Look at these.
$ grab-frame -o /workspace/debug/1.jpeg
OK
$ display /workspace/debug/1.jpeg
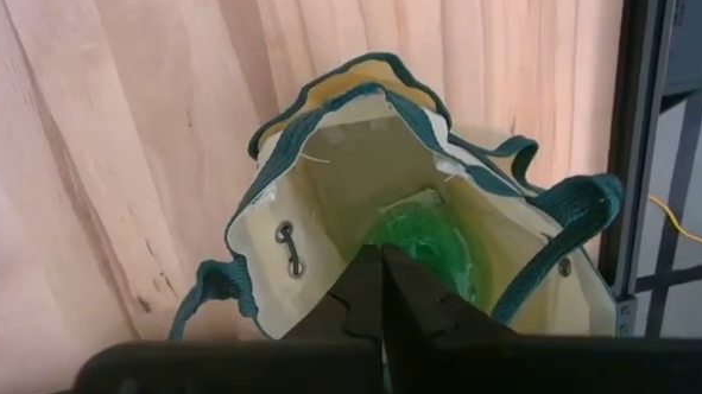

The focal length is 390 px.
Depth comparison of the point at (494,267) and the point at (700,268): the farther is the point at (700,268).
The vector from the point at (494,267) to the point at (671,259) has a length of 170 centimeters.
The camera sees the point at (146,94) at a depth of 24 centimeters.
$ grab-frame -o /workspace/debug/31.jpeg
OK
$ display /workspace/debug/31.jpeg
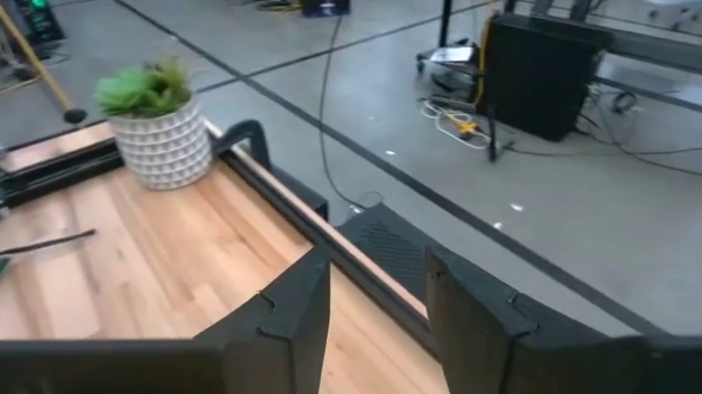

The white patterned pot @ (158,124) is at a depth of 53 centimeters.
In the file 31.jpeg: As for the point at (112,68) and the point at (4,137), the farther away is the point at (112,68).
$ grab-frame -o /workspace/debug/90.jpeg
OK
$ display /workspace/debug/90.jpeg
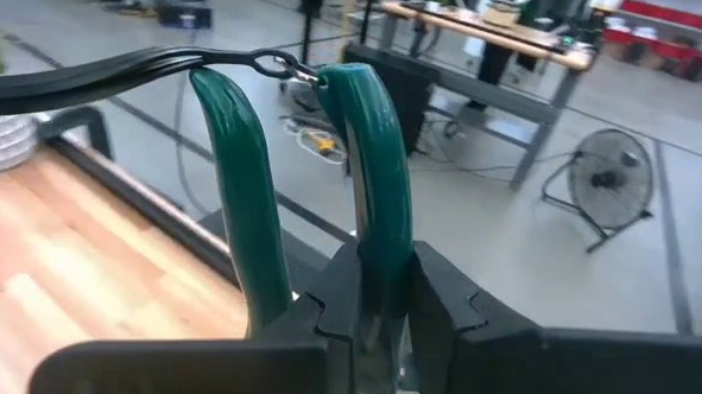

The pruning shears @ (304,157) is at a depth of 236 centimeters.
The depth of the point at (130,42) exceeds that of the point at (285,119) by 68 centimeters.
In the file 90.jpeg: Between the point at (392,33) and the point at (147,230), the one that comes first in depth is the point at (147,230).
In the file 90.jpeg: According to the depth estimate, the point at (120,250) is 45 centimeters from the camera.
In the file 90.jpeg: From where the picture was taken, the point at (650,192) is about 193 centimeters away.
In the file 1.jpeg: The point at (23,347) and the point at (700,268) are 204 centimeters apart.
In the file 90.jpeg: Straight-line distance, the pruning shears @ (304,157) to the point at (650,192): 184 centimeters.
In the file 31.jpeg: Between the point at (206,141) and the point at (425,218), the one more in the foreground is the point at (206,141).
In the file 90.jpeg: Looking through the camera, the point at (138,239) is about 47 centimeters away.
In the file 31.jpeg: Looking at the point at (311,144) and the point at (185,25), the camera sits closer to the point at (311,144).
